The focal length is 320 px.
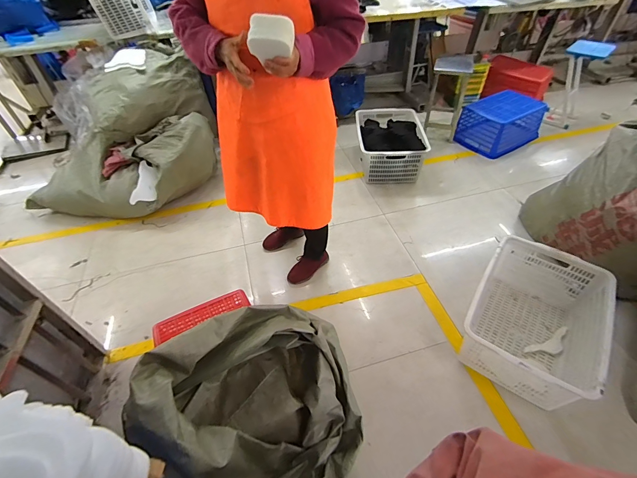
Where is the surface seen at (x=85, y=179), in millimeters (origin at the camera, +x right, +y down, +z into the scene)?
(-1221, -311, 1723)

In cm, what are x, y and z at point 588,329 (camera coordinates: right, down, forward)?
(98.3, 33.0, 115.8)

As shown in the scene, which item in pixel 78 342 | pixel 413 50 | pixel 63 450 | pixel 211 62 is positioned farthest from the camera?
pixel 413 50

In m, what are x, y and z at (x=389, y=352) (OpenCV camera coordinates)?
(0.278, 0.443, 1.259)

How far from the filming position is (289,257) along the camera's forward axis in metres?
1.622

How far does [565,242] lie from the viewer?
1365 mm

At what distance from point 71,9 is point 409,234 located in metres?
2.519

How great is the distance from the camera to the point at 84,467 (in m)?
0.381

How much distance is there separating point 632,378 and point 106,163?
2.474m

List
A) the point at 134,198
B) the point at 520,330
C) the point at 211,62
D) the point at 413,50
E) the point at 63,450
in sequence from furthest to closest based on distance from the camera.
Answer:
the point at 413,50 → the point at 134,198 → the point at 520,330 → the point at 211,62 → the point at 63,450

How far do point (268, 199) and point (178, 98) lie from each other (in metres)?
1.162

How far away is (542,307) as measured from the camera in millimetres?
1347

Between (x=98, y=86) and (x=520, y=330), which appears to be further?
(x=98, y=86)

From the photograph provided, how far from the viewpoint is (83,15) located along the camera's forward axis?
213.2cm

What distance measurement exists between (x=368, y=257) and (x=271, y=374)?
80.7 centimetres

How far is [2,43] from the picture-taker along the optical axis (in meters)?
1.833

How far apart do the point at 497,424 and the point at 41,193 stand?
2.406 m

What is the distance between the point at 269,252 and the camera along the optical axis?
64.54 inches

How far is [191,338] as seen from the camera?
857mm

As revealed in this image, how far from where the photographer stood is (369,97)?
8.778 feet

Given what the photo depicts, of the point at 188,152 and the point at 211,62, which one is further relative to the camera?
the point at 188,152

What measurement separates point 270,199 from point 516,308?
1113 millimetres

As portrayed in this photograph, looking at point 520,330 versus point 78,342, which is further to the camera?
point 520,330
